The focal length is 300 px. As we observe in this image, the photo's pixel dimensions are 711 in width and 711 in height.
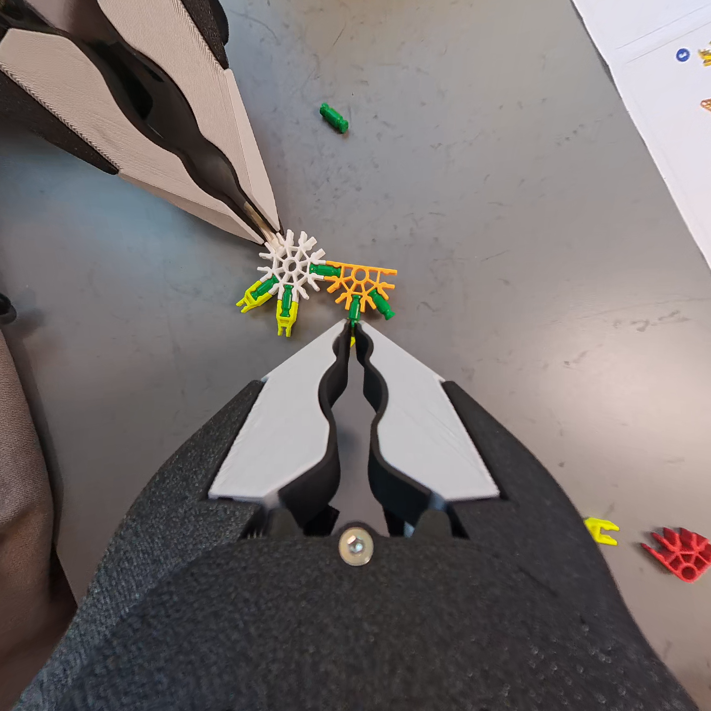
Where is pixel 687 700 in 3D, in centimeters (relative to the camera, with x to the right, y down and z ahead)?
(4.5, 4.7, 4.1)

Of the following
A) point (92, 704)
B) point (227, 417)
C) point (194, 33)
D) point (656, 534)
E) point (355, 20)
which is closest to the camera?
point (92, 704)

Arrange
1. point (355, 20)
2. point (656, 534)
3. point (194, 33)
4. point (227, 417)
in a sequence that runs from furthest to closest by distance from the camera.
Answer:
point (355, 20) > point (656, 534) > point (194, 33) > point (227, 417)

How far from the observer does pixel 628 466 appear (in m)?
0.155

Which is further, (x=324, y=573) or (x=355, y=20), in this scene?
(x=355, y=20)

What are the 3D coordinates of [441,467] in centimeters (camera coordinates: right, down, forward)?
(2.0, 2.6, 7.0)

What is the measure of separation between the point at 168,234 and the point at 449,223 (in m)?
0.163

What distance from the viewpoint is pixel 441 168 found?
0.547ft

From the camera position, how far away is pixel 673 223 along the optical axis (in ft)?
0.513

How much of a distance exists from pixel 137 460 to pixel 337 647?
0.184 metres

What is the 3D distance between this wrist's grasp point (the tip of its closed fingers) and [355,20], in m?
0.180

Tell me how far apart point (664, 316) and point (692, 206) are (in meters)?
0.059

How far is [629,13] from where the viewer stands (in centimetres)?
16.0

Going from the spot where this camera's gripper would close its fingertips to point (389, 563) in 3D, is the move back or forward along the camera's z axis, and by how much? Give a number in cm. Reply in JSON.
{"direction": "back", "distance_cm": 10.3}

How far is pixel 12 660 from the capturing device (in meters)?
0.161

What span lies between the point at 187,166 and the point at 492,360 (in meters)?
0.175

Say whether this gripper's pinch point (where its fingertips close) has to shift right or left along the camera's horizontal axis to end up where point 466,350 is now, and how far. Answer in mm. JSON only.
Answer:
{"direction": "right", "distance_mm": 61}

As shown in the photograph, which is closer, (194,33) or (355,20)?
(194,33)

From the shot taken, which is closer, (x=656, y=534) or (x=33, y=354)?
(x=656, y=534)

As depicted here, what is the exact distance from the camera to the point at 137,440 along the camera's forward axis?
0.574ft

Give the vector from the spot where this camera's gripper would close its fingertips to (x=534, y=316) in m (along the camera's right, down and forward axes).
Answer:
(0.097, -0.007, 0.008)

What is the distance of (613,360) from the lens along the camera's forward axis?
0.157 meters

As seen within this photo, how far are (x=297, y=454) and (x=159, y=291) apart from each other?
15.8 cm

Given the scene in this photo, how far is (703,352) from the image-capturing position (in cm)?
15.4

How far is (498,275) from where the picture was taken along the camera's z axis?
163mm

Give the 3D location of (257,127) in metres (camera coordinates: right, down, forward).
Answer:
(-0.057, -0.134, 0.175)

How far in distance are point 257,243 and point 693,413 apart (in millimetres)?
246
